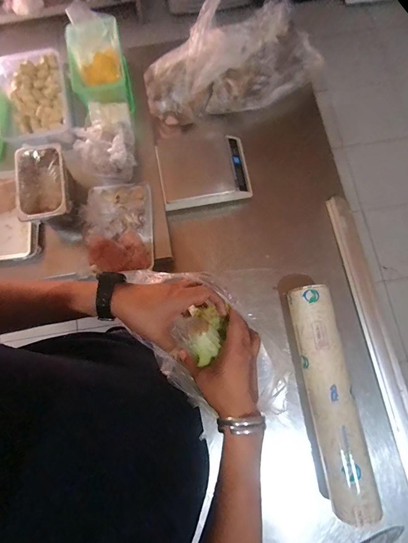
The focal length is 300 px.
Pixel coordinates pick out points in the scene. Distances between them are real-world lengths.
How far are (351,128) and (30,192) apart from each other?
222.7 centimetres

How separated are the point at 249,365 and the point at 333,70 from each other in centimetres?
234.9

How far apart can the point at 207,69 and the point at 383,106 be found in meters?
1.782

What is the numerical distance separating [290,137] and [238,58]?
0.242 metres

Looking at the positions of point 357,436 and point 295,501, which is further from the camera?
point 295,501

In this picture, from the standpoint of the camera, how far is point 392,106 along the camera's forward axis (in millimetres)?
1949

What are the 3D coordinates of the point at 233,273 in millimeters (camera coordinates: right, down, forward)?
(76, 4, 787)

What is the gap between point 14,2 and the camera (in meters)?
1.599

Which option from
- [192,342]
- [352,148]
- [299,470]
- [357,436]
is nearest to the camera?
[192,342]

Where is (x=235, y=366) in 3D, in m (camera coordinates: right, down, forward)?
(0.043, 0.132, 0.415)

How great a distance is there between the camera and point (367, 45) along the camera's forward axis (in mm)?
1877

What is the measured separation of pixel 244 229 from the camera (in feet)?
2.646

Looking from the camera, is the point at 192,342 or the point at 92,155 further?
the point at 92,155

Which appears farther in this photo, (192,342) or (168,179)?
(168,179)

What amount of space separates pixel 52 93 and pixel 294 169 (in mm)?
654

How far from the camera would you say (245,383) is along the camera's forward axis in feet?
1.328

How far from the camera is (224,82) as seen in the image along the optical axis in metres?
0.791

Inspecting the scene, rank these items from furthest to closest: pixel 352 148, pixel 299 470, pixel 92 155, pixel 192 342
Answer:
pixel 352 148 → pixel 299 470 → pixel 92 155 → pixel 192 342

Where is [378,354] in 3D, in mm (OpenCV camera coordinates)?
(405, 194, 710)

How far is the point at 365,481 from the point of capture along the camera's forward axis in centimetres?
58.2

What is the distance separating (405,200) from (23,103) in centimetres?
201.0

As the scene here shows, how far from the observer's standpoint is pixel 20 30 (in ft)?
5.652

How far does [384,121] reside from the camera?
1.999 meters
